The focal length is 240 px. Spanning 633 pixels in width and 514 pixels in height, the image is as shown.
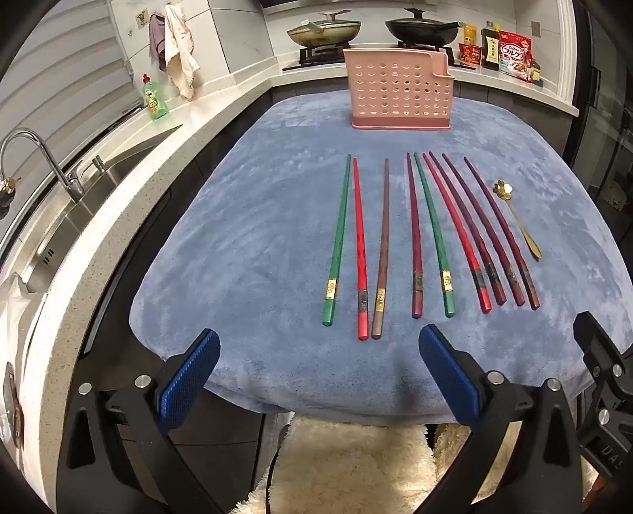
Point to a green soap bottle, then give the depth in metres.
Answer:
(154, 99), 0.673 metres

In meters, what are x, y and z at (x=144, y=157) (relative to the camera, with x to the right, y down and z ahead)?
(-0.346, -0.199, 0.369)

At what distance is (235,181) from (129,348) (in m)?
0.290

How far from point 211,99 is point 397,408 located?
2.847ft

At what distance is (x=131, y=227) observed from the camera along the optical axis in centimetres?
26.6

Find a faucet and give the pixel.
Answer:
(55, 166)

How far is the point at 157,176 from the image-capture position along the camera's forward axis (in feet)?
1.006

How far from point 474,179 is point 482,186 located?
0.017 metres

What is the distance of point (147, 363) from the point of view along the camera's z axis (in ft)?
0.899

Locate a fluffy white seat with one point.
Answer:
(347, 466)

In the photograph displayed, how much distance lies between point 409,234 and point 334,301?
0.322ft

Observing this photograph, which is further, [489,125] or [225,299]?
[489,125]

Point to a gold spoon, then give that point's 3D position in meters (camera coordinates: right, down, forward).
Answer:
[518, 219], at (0.236, -0.044, 0.211)

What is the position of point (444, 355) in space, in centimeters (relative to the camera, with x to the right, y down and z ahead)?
(5.2, 4.0, 8.4)

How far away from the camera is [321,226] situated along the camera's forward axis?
245 mm

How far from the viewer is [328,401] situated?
5.99 inches

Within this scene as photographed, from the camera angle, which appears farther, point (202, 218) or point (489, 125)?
point (489, 125)

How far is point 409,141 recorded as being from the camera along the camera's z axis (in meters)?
0.334

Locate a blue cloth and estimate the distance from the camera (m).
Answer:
(245, 245), 0.247 m

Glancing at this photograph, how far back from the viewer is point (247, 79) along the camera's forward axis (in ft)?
2.435

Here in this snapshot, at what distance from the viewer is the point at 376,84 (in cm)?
30.9

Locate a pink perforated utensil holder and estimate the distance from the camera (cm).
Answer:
(397,88), 31.0 cm

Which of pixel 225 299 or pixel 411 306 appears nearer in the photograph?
pixel 411 306
